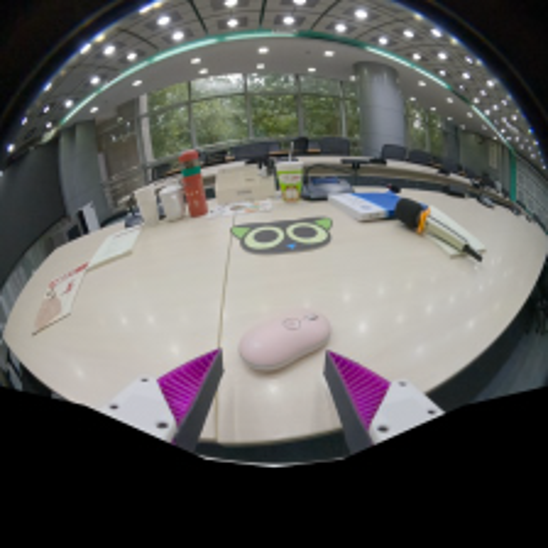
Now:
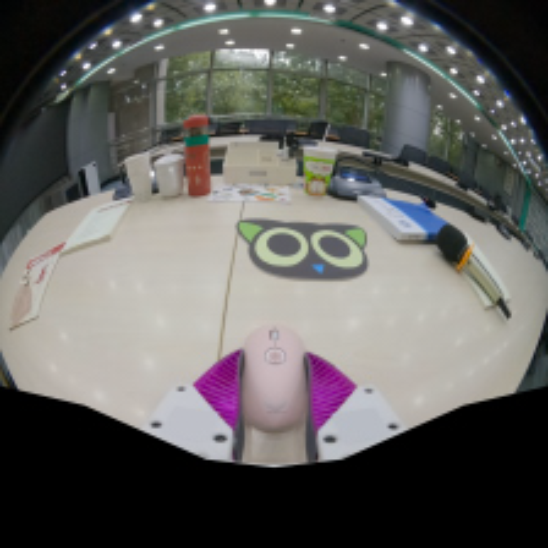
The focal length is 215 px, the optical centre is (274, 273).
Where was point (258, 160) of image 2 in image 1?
[242, 181]
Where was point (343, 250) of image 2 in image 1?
[311, 233]
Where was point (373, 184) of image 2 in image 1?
[341, 184]
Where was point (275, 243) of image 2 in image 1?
[259, 236]
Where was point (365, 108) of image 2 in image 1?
[343, 116]
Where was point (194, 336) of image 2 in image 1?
[205, 294]
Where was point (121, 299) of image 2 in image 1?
[148, 285]
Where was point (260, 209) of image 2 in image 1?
[248, 217]
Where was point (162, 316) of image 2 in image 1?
[181, 288]
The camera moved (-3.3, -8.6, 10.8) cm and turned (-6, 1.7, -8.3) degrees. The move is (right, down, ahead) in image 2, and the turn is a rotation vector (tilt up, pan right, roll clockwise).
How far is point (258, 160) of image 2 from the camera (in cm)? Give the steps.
Match in image 1: (242, 181)
Lens distortion: too large to triangulate
Depth ≈ 60.0 cm
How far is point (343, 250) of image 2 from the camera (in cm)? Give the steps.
Match in image 1: (311, 233)
Lens distortion: small
With the camera's turn undone = (311, 233) rotated by (6, -1.7, 8.3) degrees = (312, 215)
Parallax in y = 215 - 250 = -35 px
Pixels from centre = 215 - 273 = -58 px
Depth = (focal length · move down - pixels from centre · move ahead) / parallax = (215 · (-8.6) - (-58) · 10.8) / (-35) = (-1849 - (-626.4)) / (-35) = -1222.6 / (-35) = 34.9 cm
